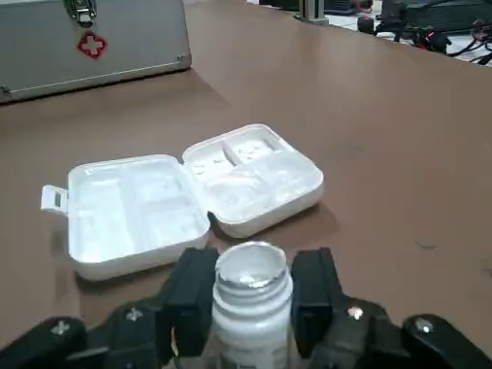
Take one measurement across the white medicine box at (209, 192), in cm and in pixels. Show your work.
True size ≈ 15.2 cm
Endpoints: (68, 228), (314, 166)
Size in pixels = √((314 − 68)² + (228 − 166)²) = 254 px
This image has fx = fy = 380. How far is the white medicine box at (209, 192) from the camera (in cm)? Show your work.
Depth = focal length × true size / size in pixels = 380 × 15.2 / 254 = 22.7 cm
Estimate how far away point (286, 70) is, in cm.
52.6
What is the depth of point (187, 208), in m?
0.239
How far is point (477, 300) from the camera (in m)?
0.186
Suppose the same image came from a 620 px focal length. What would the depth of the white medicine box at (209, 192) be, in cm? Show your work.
Depth = focal length × true size / size in pixels = 620 × 15.2 / 254 = 37.1 cm
